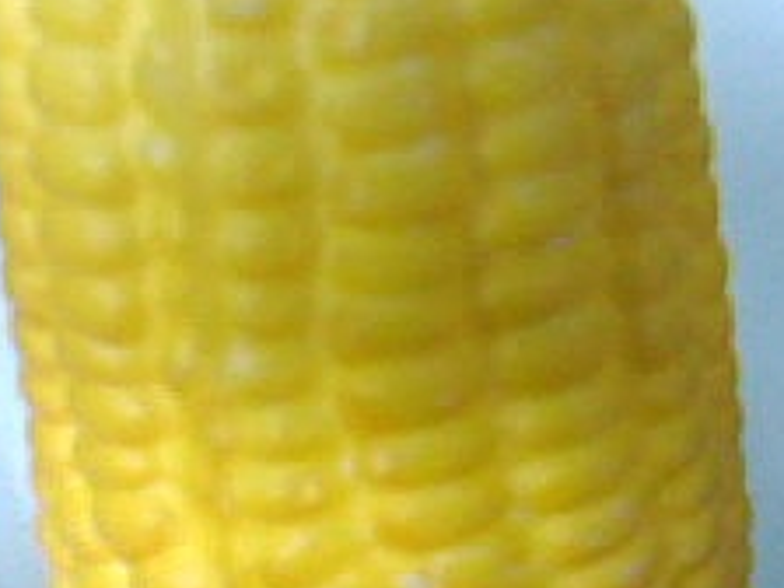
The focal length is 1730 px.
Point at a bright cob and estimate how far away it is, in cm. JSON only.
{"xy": [369, 285], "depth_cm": 8.9}
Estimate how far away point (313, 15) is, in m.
0.086
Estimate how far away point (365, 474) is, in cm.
9.2
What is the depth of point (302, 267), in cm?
8.9
